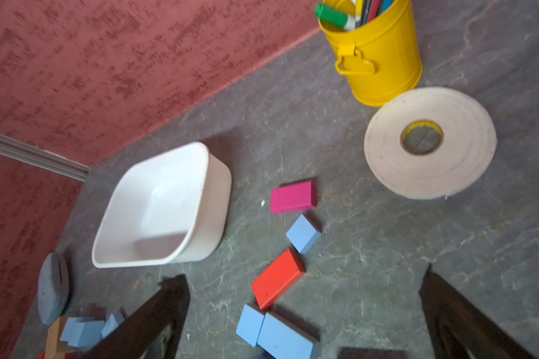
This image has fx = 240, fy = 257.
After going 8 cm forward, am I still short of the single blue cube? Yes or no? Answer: yes
